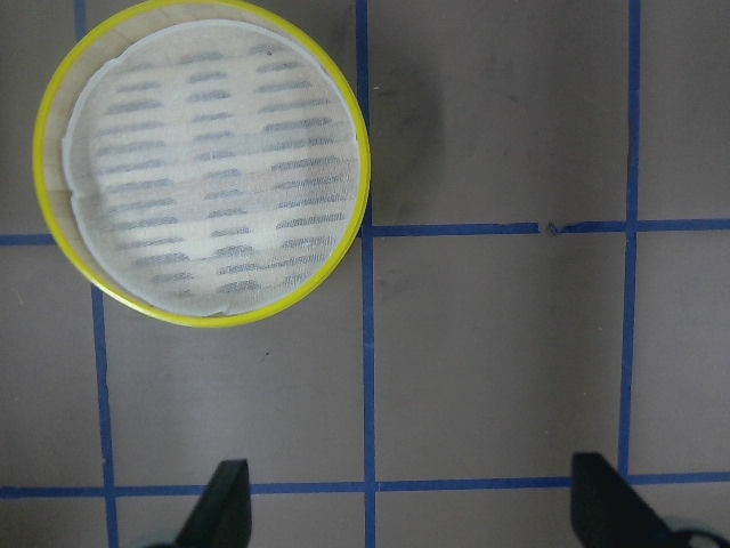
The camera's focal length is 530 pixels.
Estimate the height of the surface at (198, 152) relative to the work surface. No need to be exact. It's 9 cm up.
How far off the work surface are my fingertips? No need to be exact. I'd estimate 32 cm.
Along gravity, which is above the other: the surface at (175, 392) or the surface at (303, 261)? It's the surface at (303, 261).
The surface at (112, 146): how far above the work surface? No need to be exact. It's 9 cm up.
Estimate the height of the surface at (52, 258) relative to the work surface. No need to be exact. Its height is 0 cm.
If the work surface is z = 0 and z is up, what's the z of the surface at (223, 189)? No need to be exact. Its height is 9 cm.
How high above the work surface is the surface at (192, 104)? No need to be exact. It's 9 cm up.
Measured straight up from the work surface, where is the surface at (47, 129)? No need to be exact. It's 11 cm up.
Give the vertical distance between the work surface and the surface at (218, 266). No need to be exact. Its height is 9 cm.
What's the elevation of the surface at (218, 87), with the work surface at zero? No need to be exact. It's 9 cm up.
